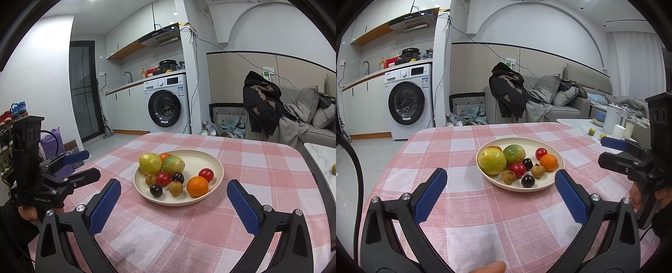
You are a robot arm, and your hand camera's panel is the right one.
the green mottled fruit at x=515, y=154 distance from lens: 0.24 m.
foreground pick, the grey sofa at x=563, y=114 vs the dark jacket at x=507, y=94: The dark jacket.
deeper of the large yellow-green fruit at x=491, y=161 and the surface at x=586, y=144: The surface at x=586, y=144.
